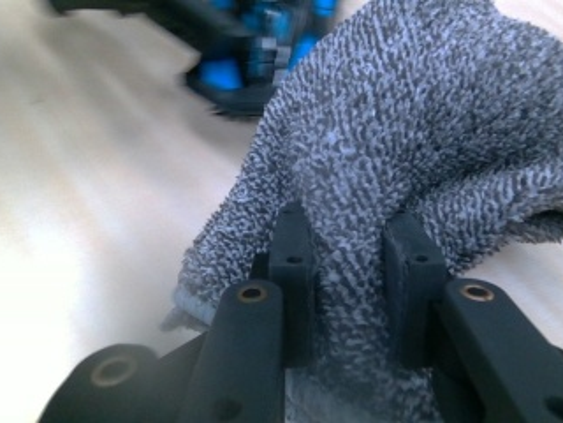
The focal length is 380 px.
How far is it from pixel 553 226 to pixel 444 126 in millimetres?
45

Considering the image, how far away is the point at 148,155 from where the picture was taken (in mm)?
197

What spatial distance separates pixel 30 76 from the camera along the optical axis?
0.224 m

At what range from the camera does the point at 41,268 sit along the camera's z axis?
18.6 cm

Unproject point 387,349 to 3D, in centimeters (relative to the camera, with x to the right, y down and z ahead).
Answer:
(2.3, 3.0, 8.2)

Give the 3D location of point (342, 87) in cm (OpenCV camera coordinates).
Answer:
(1.5, -3.0, 9.2)

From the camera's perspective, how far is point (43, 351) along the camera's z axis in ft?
0.568

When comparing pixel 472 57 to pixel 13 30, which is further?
pixel 13 30

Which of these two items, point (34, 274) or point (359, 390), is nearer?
point (359, 390)

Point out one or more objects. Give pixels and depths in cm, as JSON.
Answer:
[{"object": "car", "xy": [243, 53], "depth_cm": 16.8}, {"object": "cloth", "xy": [426, 150], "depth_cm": 9.0}]

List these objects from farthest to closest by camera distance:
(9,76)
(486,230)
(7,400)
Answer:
(9,76)
(7,400)
(486,230)

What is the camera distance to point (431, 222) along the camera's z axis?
0.092 meters

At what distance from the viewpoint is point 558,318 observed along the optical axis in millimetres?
147

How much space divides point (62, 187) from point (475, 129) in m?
0.191

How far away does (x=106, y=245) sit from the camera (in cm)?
18.4

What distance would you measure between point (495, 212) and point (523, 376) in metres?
0.048

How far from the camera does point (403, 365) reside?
77 millimetres
